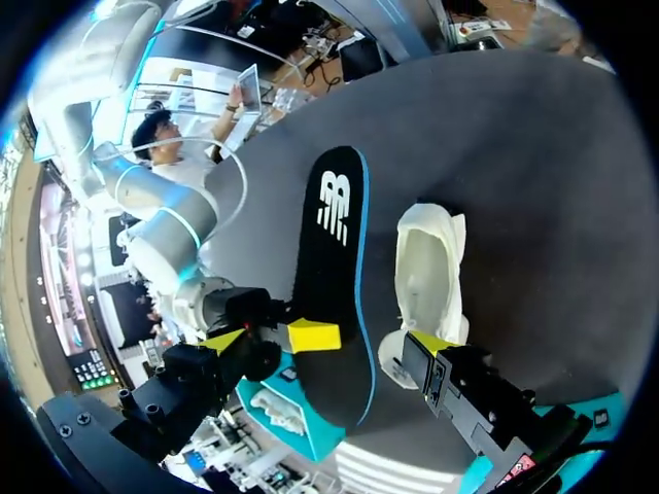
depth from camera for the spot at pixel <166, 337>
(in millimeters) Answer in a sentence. In camera coordinates, the spot at pixel <166, 337> has a depth of 4227 mm.
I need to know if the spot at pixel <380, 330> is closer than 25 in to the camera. Yes.
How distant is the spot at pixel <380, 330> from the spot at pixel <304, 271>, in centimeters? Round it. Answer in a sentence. The straight-line distance between the spot at pixel <304, 271> and the spot at pixel <380, 330> is 28 cm.
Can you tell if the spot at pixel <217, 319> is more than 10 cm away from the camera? Yes.
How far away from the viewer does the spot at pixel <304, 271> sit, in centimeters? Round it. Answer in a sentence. From where the picture was taken, the spot at pixel <304, 271> is about 18 cm away.
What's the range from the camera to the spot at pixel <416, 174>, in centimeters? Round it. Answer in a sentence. The distance from the camera to the spot at pixel <416, 174> is 31 cm.
